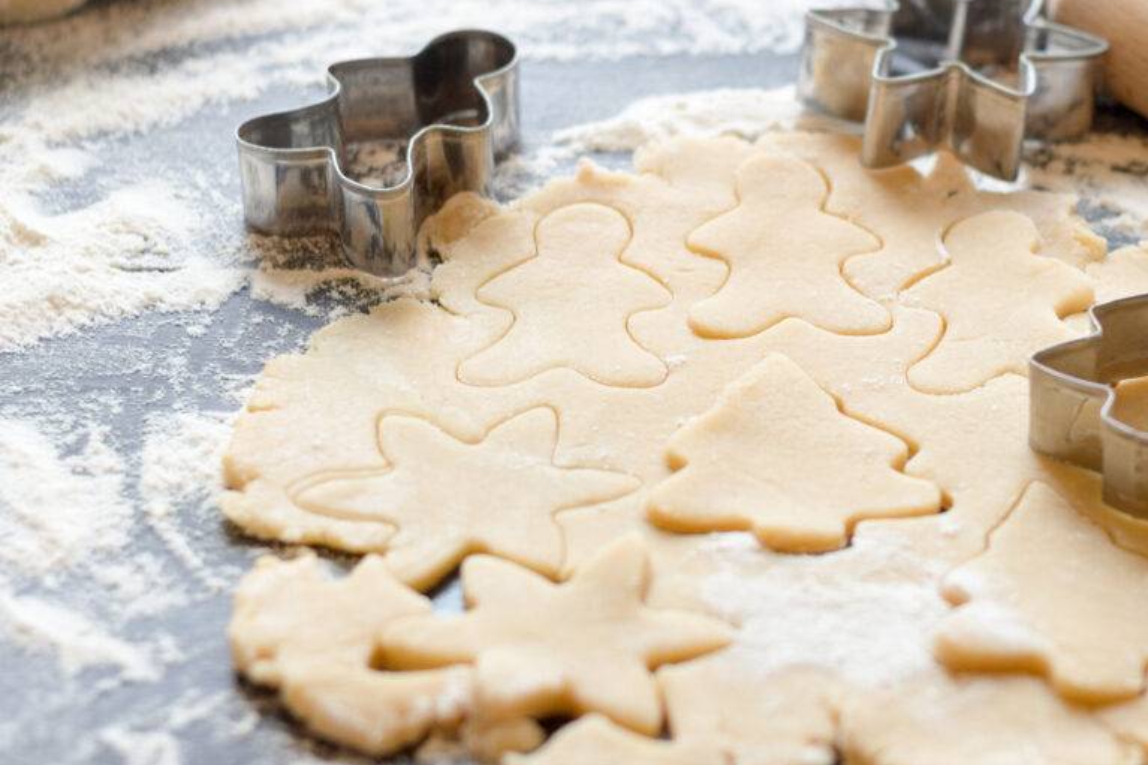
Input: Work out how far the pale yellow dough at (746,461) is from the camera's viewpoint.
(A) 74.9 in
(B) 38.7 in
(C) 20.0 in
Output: C
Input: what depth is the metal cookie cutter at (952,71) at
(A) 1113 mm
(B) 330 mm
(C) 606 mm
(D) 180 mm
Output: C
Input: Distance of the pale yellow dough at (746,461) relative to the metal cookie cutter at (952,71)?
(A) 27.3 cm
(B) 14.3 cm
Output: B
